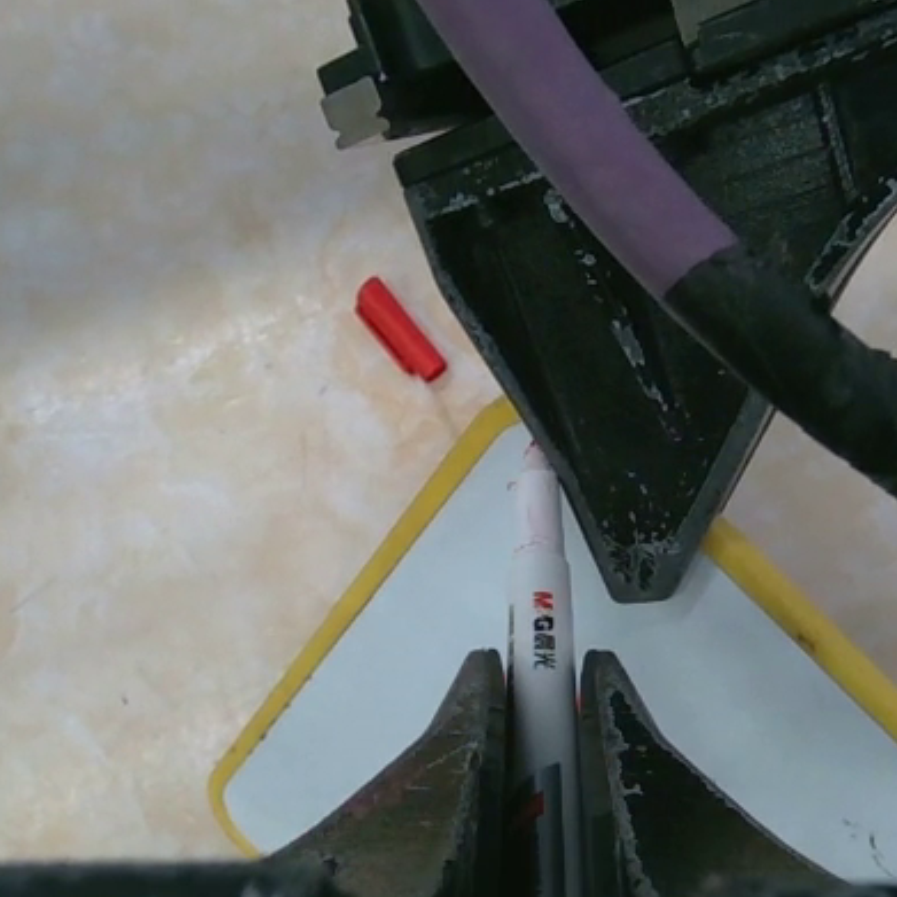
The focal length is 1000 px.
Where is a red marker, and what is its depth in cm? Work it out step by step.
Position in the image: (381, 310)
Edge pixels: (362, 287), (435, 379)
Span in the image = sqrt((435 - 362)^2 + (379 - 287)^2) = 117 px
True span: about 4.2 cm
Distance = focal length * true span / span in the image = 1000 * 4.2 / 117 = 35.9 cm
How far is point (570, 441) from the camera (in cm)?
16.6
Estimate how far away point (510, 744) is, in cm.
10.4
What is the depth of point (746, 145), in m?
0.126
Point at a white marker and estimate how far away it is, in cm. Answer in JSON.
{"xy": [542, 583], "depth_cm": 15.2}
